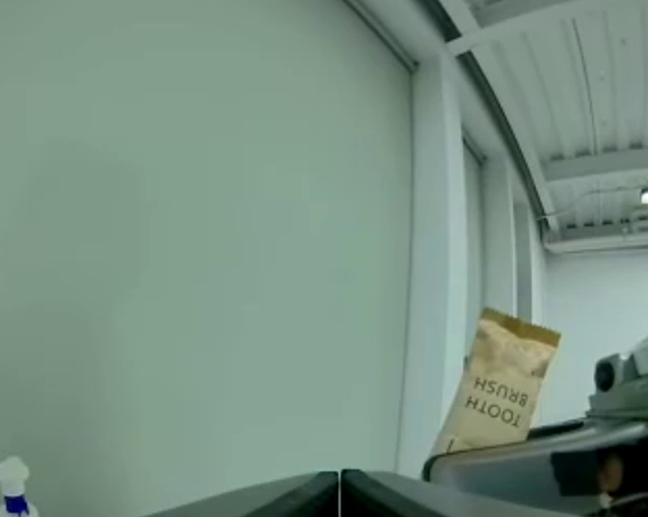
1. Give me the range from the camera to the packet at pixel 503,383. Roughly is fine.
Roughly 14 cm from the viewpoint.
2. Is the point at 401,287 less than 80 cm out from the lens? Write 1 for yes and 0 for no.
0
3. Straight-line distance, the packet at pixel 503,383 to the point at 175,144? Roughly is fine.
My estimate is 65 cm.
